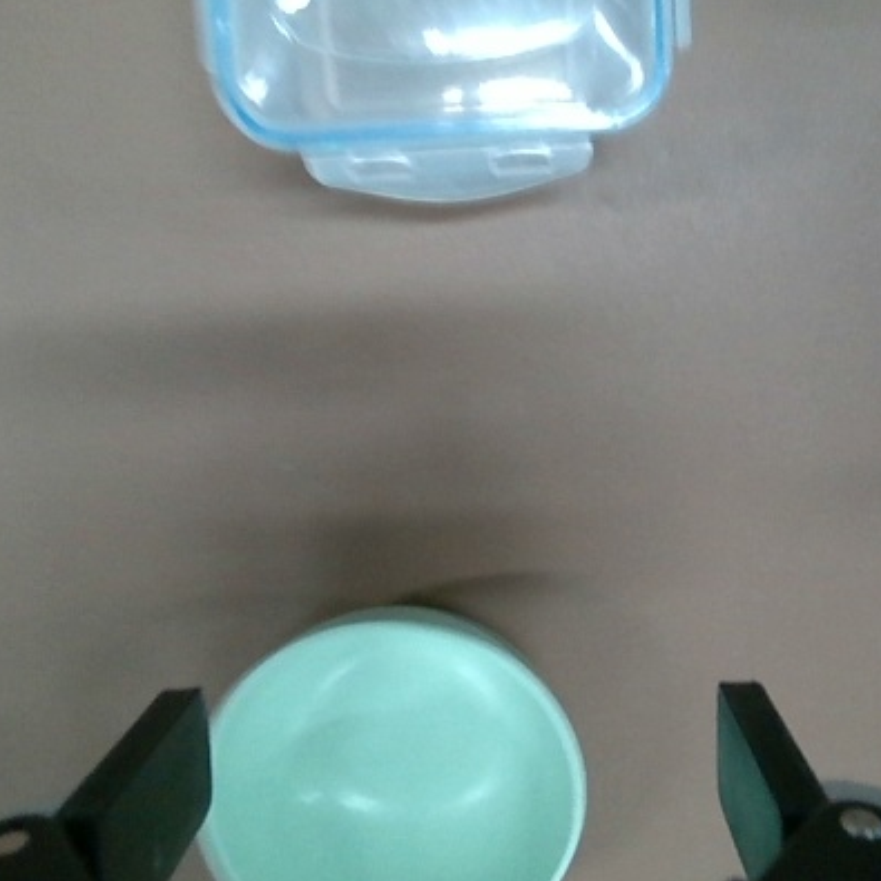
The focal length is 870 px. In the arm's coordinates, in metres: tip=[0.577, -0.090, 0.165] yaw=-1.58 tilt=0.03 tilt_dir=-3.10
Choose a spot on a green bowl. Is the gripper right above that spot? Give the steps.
Green bowl: at (395, 781)
Going straight down, the gripper lands at: (487, 482)
Offset right in the picture ≈ -0.038 m
Offset up in the picture ≈ -0.117 m
Picture right, in the arm's axes = (cos(yaw), sin(yaw)) = (cos(-1.58), sin(-1.58)) = (-0.009, -1.000)
Picture up, in the arm's axes = (-sin(yaw), cos(yaw)) = (1.000, -0.009)
Move = offset right × picture right + offset up × picture up = -0.038 × (-0.009, -1.000) + (-0.117) × (1.000, -0.009) = (-0.117, 0.039) m
Target = tip + move = (0.577, -0.090) + (-0.117, 0.039) = (0.460, -0.051) m
Distance to move = √((-0.117)² + 0.039²) = 0.123 m
Lined up (within 0.02 m)? 0.123 ≥ 0.02, so no
